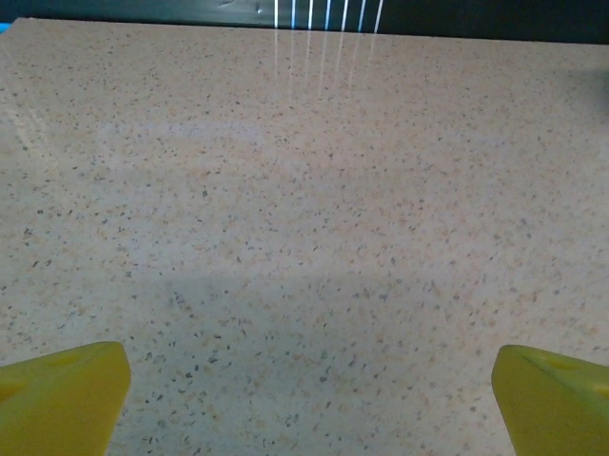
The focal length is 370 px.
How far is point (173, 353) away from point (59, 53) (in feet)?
1.07

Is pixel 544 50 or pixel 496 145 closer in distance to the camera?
pixel 496 145

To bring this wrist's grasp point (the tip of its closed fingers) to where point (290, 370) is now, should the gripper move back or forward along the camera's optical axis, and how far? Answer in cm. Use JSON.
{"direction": "forward", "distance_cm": 8.3}

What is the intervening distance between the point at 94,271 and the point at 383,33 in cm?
37.2

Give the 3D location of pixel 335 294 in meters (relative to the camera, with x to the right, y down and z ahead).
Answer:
(0.017, 0.037, 0.203)

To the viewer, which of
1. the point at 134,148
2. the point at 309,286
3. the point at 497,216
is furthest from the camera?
the point at 134,148

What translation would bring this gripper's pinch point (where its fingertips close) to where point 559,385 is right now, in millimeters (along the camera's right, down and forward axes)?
(48, -4, -23)

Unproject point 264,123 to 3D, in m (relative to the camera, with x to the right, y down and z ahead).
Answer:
(-0.032, -0.083, 0.295)

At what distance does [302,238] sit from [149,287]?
0.294ft

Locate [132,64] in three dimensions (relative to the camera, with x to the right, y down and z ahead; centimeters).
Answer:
(-15.9, -15.1, 33.9)

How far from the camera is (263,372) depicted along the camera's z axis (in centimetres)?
17.5

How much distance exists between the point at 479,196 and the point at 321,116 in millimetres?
137

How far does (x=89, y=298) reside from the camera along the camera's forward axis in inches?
7.61

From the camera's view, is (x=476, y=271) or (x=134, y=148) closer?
(x=476, y=271)

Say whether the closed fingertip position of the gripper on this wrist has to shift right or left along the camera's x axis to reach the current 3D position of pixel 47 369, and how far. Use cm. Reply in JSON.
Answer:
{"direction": "left", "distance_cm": 5.4}

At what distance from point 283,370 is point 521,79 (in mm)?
362

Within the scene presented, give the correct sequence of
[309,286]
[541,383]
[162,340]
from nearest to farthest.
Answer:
[541,383], [162,340], [309,286]

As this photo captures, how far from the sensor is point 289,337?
186 millimetres

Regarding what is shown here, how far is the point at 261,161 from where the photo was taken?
26.6 centimetres

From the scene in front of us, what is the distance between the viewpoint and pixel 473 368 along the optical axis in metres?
0.18

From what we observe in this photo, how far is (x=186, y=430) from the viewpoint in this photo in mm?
158

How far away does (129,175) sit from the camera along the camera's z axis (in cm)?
25.1

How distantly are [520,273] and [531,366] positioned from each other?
0.16 metres

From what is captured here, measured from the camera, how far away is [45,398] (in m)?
0.07

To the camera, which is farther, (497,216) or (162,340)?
(497,216)

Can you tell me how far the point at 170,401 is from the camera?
165mm

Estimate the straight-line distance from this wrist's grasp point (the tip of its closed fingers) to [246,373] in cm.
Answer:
9.3
